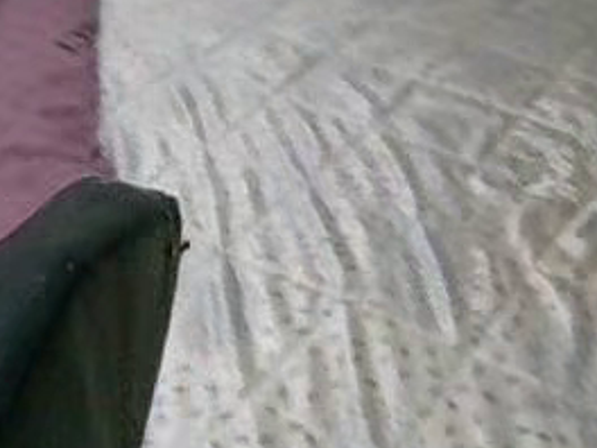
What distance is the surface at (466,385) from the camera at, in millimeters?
553 millimeters
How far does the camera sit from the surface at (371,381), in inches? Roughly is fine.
22 inches
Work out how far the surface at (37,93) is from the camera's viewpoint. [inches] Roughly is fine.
29 inches
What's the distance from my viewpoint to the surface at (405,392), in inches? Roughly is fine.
22 inches
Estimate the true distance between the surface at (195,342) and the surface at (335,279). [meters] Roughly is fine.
0.10 meters
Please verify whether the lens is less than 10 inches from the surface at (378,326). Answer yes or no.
no
